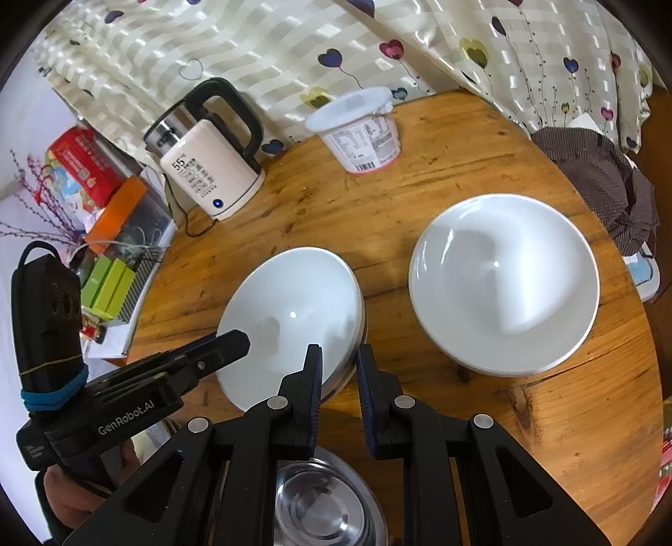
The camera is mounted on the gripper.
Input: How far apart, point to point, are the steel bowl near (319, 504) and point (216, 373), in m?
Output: 0.124 meters
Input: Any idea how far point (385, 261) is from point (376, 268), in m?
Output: 0.010 meters
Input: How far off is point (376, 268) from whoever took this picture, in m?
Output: 0.230 meters
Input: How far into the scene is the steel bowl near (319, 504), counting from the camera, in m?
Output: 0.139 meters
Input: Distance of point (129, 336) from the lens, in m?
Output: 0.480 meters
